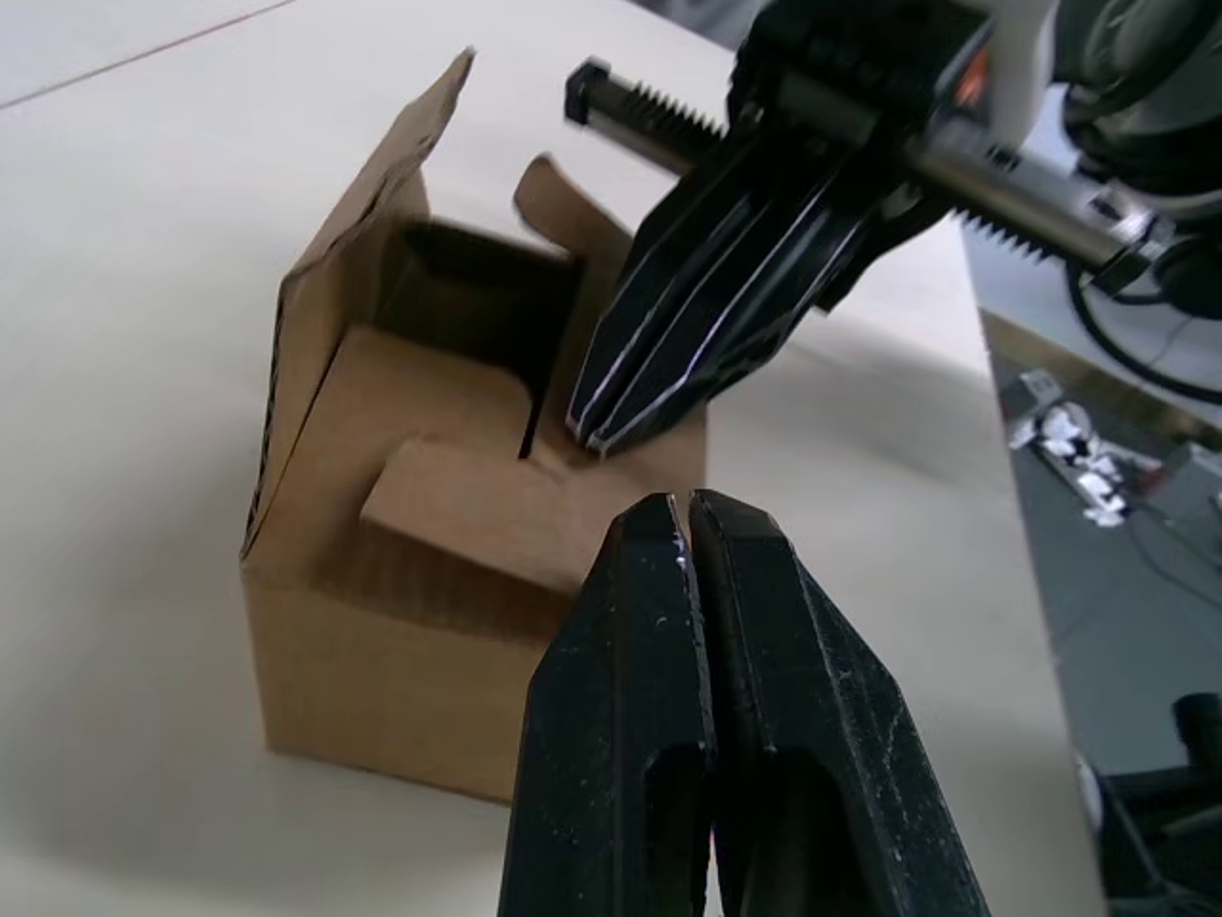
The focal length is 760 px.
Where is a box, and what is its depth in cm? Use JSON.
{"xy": [430, 514], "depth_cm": 9.9}
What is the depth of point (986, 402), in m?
0.34
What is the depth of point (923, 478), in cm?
27.7
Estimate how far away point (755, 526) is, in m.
0.08
